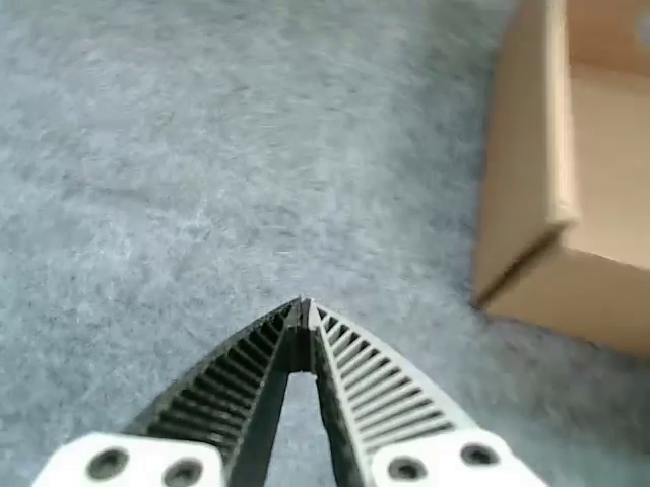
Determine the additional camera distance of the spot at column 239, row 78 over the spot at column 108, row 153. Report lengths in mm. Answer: 32 mm more distance.
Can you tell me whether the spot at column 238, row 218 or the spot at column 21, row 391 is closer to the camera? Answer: Going with the spot at column 21, row 391.
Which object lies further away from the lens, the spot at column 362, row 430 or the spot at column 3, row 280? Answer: The spot at column 3, row 280 is further.
